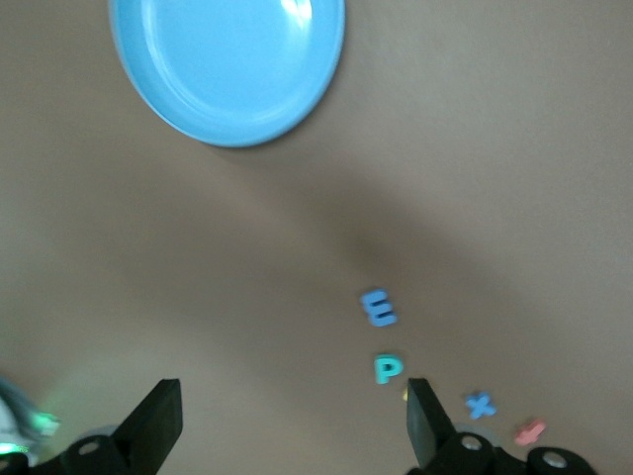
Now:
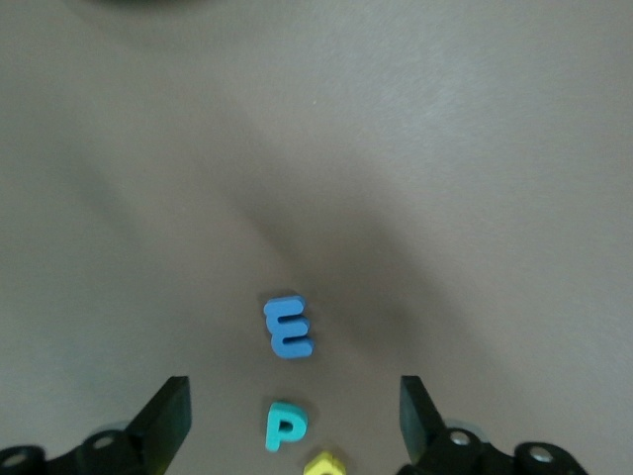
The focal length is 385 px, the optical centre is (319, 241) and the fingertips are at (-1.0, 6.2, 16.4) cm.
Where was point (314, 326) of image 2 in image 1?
[396, 304]
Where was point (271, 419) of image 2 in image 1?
[377, 365]
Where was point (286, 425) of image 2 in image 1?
[388, 366]
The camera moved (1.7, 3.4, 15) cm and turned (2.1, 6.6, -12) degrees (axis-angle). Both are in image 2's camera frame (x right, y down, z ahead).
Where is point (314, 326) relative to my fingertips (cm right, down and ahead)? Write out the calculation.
In image 1: (396, 304)
Lens distortion: small, but the parallax is too slight for a reliable depth
Depth by eye ≈ 22.9 cm
Right of the camera = (x - centre x) × depth / focal length = (314 - 319) × 22.9 / 385 = -0.3 cm
Down from the camera = (y - centre y) × depth / focal length = (326 - 241) × 22.9 / 385 = 5.1 cm
From the fingertips = (right, down, depth) - fingertips = (-0.3, 5.1, 22.9) - (-1.0, 6.2, 16.4) = (0.7, -1.1, 6.5) cm
Between the fingers? no
